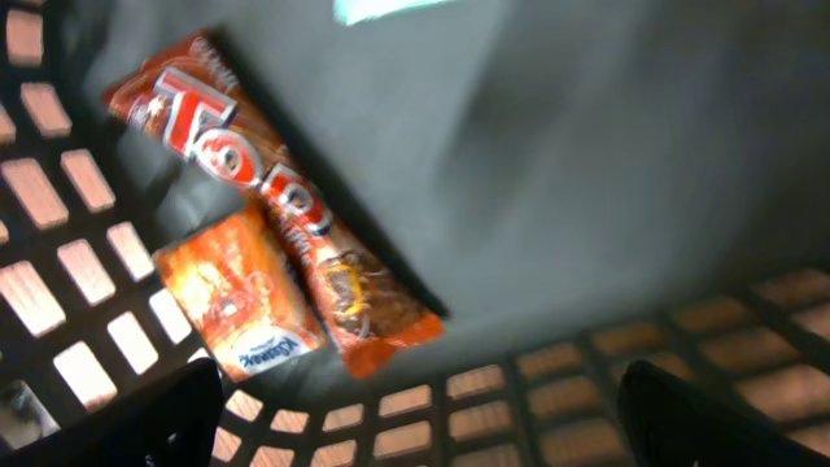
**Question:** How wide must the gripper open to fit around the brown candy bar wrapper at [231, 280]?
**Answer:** About 4.9 centimetres, judging by the image.

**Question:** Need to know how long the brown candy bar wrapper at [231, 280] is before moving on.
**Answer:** Around 7.0 centimetres, longest side.

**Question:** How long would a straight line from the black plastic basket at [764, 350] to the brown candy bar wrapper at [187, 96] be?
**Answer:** 25.3 centimetres

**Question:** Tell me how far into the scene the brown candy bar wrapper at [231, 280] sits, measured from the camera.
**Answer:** 18.6 centimetres.

